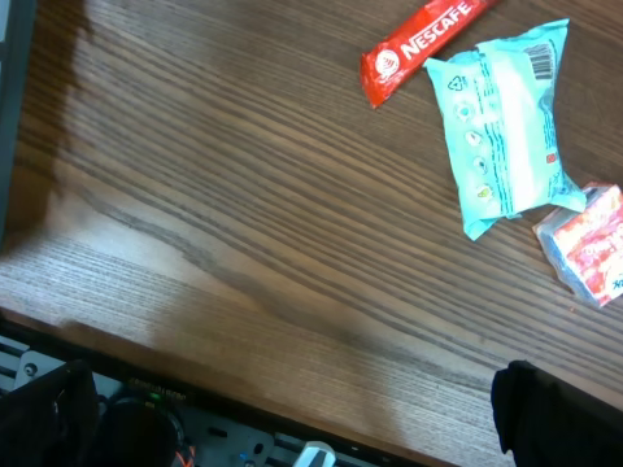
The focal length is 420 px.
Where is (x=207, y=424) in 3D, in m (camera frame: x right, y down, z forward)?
(-0.079, 0.144, 0.314)

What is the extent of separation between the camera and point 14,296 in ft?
1.053

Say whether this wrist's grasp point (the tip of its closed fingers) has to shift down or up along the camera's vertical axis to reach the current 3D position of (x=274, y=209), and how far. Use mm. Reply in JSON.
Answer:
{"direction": "up", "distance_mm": 51}

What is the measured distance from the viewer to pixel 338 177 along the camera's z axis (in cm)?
30.0

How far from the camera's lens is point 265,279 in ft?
1.051

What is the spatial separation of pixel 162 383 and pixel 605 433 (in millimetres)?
332

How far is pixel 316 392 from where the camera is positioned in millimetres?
348

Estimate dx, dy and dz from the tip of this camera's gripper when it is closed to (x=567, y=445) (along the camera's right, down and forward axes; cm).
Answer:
(4.9, 0.4, -1.9)

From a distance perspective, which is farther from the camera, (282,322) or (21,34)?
(282,322)

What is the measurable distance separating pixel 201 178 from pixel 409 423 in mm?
264

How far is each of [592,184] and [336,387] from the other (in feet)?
0.803

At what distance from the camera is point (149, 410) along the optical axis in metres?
0.302

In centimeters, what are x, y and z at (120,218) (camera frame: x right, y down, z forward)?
(-14.1, -1.1, 30.5)

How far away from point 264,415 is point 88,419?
27.5 centimetres

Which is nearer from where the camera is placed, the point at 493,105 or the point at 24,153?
the point at 493,105

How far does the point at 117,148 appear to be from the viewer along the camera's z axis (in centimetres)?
29.2

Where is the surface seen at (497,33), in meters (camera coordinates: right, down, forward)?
(0.121, -0.131, 0.276)

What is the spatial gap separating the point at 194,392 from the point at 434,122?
0.279m

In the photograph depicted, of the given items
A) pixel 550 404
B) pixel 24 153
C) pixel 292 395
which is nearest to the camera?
pixel 550 404

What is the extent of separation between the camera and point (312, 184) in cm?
30.1

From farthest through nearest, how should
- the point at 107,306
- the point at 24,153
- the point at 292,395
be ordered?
the point at 292,395 → the point at 107,306 → the point at 24,153

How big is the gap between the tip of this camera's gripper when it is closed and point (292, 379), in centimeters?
26.4

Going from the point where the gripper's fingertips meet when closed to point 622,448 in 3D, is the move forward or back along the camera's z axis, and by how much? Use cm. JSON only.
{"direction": "back", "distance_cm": 3.2}

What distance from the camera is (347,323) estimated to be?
331 mm

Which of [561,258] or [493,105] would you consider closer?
[493,105]

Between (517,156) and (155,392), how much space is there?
300mm

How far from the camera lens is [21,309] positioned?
0.324 m
